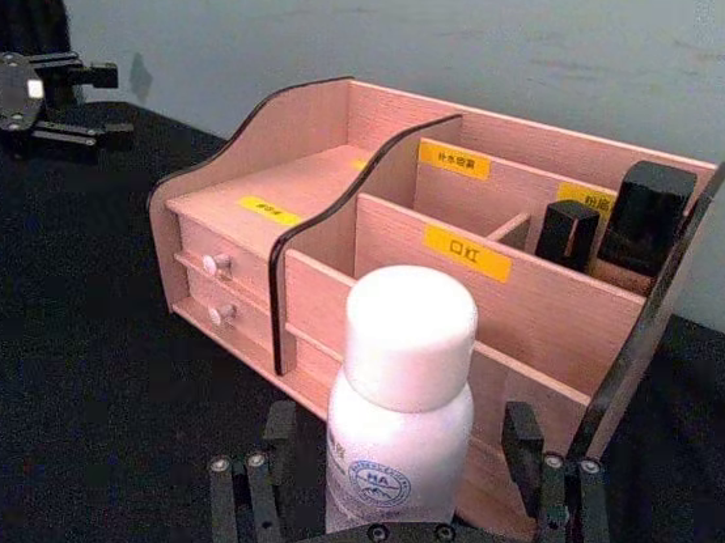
- Judge whether pixel column 559, row 403 lies more than 30 centimeters away from the camera. Answer yes or no.
- No
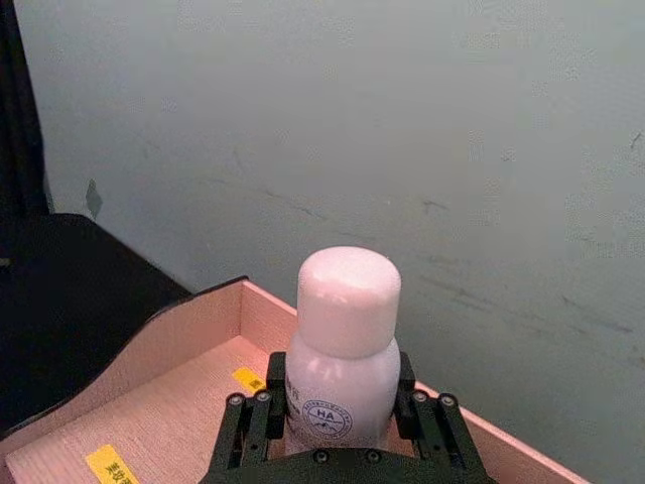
- Judge whether pixel column 364, row 456 lies more than 5 centimeters away from the camera. Answer yes or no.
- Yes
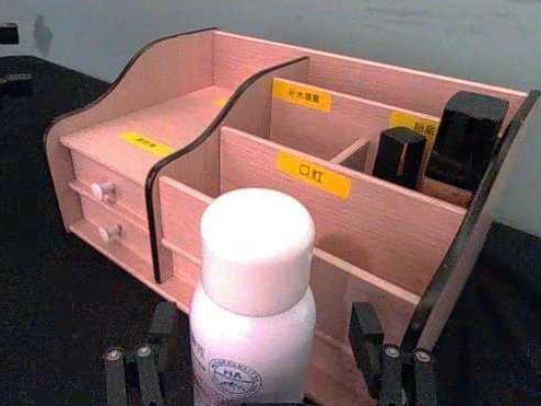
- Judge whether pixel column 364, row 243 lies more than 20 centimeters away from the camera. Answer yes or no.
- Yes
